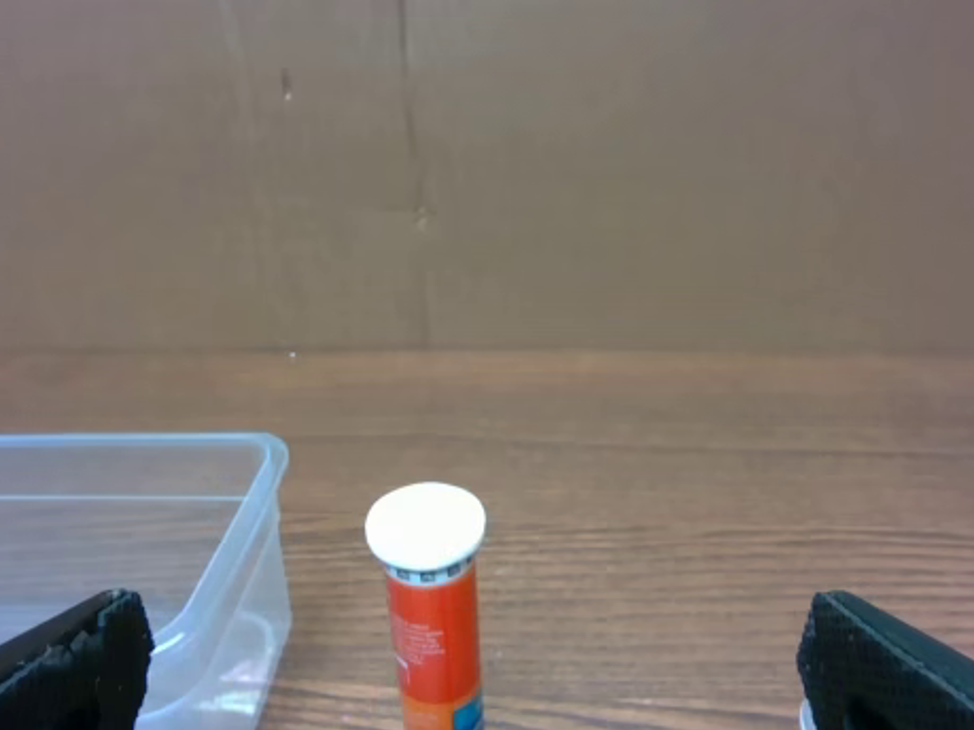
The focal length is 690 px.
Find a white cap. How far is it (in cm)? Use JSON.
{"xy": [425, 520], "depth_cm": 19.8}
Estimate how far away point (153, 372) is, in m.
0.628
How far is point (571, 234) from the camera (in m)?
0.583
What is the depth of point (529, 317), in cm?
61.9
